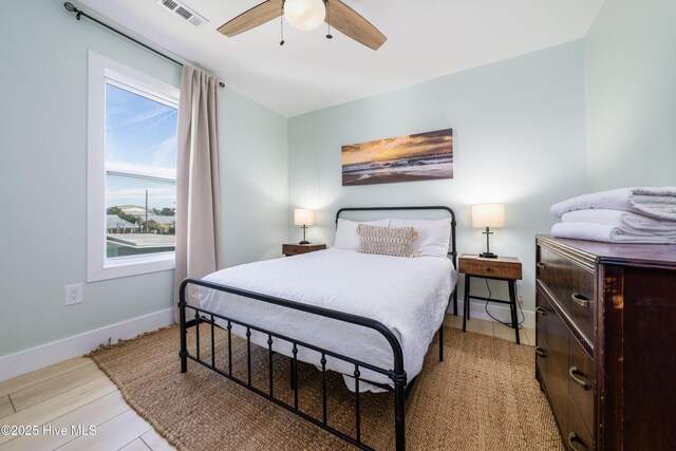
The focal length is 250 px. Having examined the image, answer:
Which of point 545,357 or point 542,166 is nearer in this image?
point 545,357

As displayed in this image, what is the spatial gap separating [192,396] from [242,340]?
666 mm

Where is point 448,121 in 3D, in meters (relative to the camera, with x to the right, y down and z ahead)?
(1.22, -1.14, 2.78)

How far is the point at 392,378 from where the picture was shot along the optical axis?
900 millimetres

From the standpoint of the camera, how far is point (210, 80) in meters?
2.72

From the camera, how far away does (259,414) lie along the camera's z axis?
1.33 m

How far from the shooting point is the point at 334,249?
2.84 metres

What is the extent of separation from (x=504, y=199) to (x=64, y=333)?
388 centimetres

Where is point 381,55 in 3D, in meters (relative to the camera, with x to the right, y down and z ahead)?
(0.43, -1.65, 2.45)

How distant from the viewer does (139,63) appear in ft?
7.40

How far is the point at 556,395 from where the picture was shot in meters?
1.13

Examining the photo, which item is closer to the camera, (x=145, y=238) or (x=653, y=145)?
(x=653, y=145)

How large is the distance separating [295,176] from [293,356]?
2968mm

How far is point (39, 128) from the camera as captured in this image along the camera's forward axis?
1.74 m

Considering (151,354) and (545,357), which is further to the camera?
(151,354)

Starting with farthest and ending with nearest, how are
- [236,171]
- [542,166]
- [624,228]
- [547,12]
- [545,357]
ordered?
[236,171], [542,166], [547,12], [545,357], [624,228]

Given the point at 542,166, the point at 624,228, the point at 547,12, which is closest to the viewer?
the point at 624,228

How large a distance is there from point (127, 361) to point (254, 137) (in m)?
2.70

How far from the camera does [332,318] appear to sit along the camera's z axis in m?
1.07

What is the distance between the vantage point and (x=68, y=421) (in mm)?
1291

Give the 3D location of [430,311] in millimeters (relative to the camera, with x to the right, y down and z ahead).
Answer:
(510, 472, 1390)

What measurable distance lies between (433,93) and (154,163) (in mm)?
3062

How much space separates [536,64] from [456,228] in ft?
5.60
